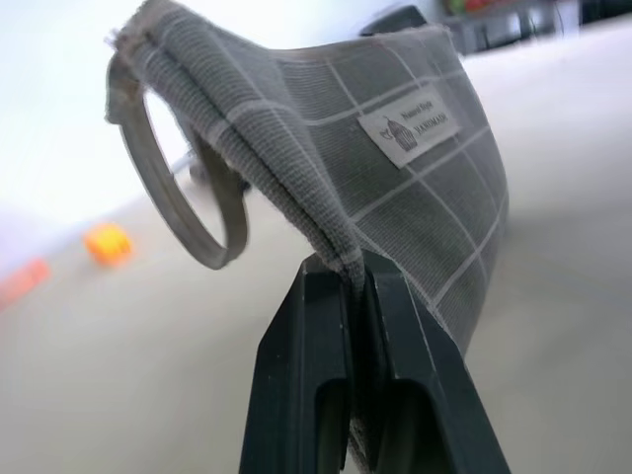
Ranking the surface at <217, 59> and the surface at <368, 144> by depth, the farther comes out as the surface at <368, 144>.
The estimated depth of the surface at <34, 281> from the camera is 21.0 in.
Of the surface at <232, 123> and the surface at <453, 99>, the one in front from the camera's view is the surface at <232, 123>.
The camera's distance to the surface at <269, 381> comes out to 2.4 in.
The surface at <240, 120> has a depth from the camera of 2.7 in.
The distance separating the surface at <34, 281> and the surface at <269, 381> is roughly 23.9 in.
The estimated distance from the surface at <368, 144> to the surface at <453, 99> is 3.1 in.
